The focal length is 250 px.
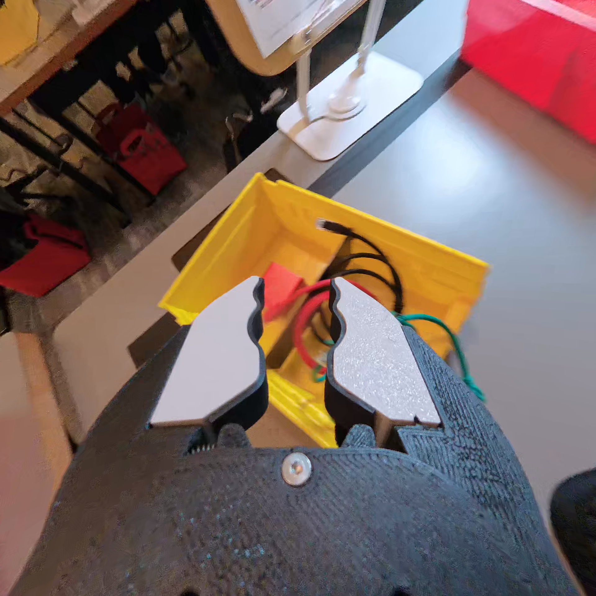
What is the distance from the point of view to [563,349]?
27.1cm

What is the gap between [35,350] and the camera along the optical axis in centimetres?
43.0

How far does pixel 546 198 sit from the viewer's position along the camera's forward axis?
322 millimetres

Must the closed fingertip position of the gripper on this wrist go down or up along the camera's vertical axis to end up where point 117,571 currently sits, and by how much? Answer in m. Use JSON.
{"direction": "down", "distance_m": 0.051}

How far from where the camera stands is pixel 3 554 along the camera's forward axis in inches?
12.26

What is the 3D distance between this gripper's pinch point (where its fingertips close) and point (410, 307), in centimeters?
23.3

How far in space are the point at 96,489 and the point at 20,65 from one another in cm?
166.6

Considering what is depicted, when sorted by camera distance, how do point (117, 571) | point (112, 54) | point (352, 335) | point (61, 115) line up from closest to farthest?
point (117, 571)
point (352, 335)
point (112, 54)
point (61, 115)

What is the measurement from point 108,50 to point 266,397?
1648 millimetres

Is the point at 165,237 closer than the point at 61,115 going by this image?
Yes

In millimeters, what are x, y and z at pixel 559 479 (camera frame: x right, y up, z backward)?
(254, -176, -243)

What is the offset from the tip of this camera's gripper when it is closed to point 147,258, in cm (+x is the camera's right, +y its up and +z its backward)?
(-28.4, 6.6, -32.9)

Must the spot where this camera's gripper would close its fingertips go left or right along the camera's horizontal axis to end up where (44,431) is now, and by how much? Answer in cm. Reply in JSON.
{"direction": "left", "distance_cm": 35.9}

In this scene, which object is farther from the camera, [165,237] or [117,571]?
[165,237]

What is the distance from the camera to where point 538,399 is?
0.265 m

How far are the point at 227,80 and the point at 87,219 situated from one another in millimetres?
1368

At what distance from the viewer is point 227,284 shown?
37.2cm

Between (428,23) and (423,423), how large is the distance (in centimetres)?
71.1

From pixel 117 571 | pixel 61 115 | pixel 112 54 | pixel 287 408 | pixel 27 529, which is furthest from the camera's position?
pixel 61 115

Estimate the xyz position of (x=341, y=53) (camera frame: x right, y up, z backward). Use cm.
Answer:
(26.7, 150.5, -154.2)

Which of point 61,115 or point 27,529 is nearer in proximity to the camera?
point 27,529

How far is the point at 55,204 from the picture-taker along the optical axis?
1.853m

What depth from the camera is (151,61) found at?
5.232 ft

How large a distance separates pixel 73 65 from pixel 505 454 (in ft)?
5.736

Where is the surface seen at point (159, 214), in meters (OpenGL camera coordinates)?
(-0.860, 0.514, -1.548)

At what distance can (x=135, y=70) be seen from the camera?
1677 mm

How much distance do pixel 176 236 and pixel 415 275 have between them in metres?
0.418
